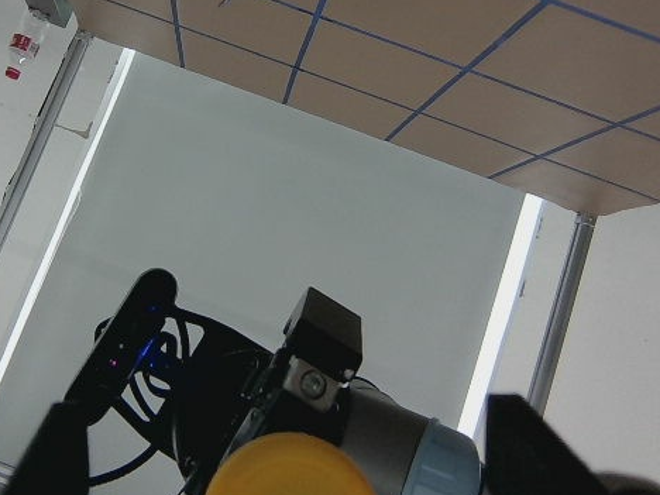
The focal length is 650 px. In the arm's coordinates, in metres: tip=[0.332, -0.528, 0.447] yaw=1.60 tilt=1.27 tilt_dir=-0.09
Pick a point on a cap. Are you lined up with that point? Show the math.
Cap: pixel (289, 475)
Going straight down, the gripper lands: above the image
Gap right in the image ≈ 0.005 m
Gap up in the image ≈ 0.007 m, after correcting for the viewing angle (in raw pixels, the point is below the landing spot)
Image right, in the arm's axes = (cos(yaw), sin(yaw)) = (cos(1.60), sin(1.60)) = (-0.029, 1.000)
Image up, in the arm's axes = (-sin(yaw), cos(yaw)) = (-1.000, -0.029)
Move = gap right × image right + gap up × image up = 0.005 × (-0.029, 1.000) + 0.007 × (-1.000, -0.029) = (-0.007, 0.005) m
Goal = tip + move = (0.332, -0.528) + (-0.007, 0.005) = (0.325, -0.523) m
Length of the move = √((-0.007)² + 0.005²) = 0.009 m
Lined up (within 0.02 m)? 0.009 < 0.02, so yes
